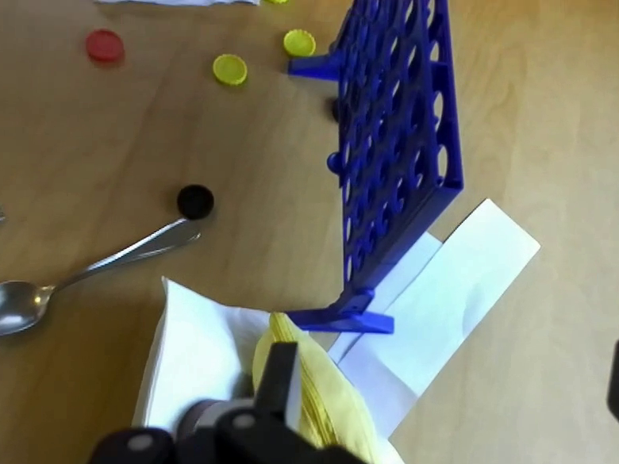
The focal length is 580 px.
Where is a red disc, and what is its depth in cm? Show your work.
Pixel: (104, 46)
Opposite edges: (100, 29), (108, 67)
Apparent size = √((108 − 100)² + (67 − 29)²) = 39 px
Actual size ≈ 3.8 cm
Distance = focal length × actual size ÷ apparent size = 580 × 3.8 ÷ 39 = 56.5 cm
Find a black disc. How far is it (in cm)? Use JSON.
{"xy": [194, 201], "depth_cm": 51.2}
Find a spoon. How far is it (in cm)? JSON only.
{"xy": [5, 307], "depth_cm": 43.1}
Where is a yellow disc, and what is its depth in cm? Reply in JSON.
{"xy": [229, 70], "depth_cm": 56.6}
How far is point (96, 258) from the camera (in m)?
0.481
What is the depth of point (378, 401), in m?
0.492
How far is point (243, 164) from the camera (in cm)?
54.2
